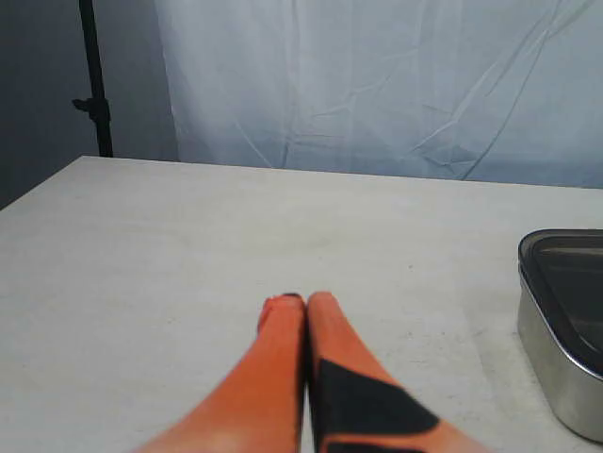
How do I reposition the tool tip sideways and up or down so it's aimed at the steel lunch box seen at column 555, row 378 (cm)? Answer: 17.3 cm right / 15.2 cm down.
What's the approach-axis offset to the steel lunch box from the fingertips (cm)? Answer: 15.9 cm.
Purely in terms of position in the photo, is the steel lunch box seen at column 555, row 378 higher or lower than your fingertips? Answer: Lower.
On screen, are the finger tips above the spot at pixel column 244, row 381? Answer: Yes.
